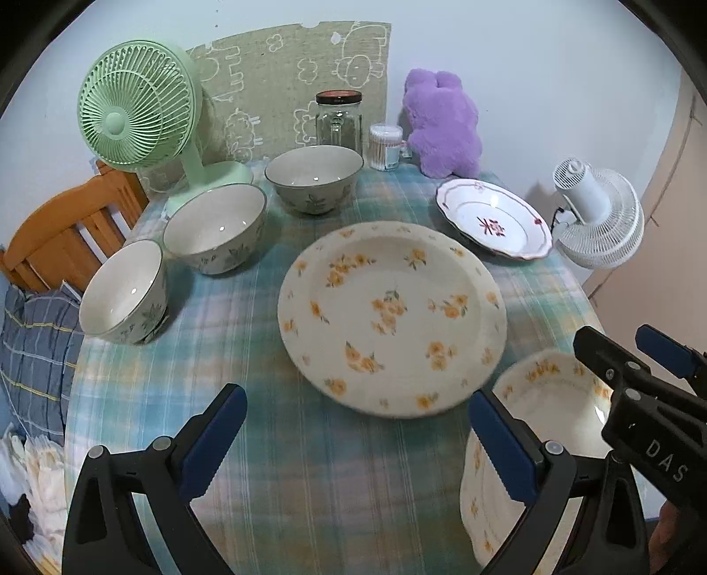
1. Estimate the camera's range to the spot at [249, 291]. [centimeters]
27.6 centimeters
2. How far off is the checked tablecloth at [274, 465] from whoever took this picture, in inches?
7.1 inches
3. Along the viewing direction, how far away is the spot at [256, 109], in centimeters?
38.2 centimeters
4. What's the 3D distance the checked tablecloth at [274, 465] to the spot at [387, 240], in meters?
0.240 meters
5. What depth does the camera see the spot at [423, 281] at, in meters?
0.273 meters
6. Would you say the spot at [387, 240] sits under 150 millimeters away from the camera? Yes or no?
no
